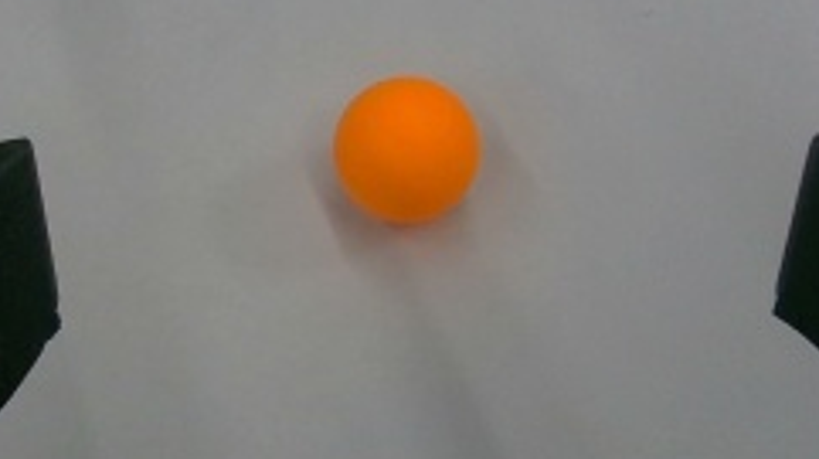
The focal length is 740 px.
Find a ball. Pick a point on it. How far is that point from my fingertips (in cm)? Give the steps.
Where the fingertips would meet: pixel (420, 233), depth ≈ 11.2 cm
Ball: pixel (409, 147), depth ≈ 19.0 cm
Ahead = object depth - fingertip depth = 19.0 - 11.2 = 7.8 cm
Right of the fingertips ≈ 0.4 cm
Down from the fingertips ≈ -1.6 cm
Distance = √(ahead² + right² + down²) = √(7.8² + 0.4² + (-1.6)²) = 8.0 cm
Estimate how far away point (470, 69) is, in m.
0.24
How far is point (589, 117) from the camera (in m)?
0.23
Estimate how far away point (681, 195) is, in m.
0.21
